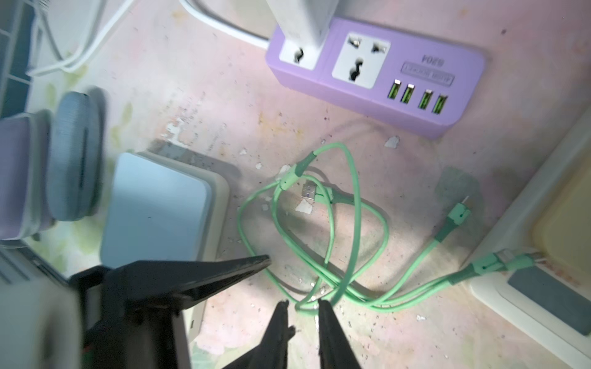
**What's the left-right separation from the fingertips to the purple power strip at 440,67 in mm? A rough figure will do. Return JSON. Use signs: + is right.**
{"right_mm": 98}

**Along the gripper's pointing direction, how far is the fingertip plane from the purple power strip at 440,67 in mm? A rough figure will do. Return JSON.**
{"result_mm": 105}

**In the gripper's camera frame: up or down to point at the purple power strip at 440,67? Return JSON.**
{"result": "up"}

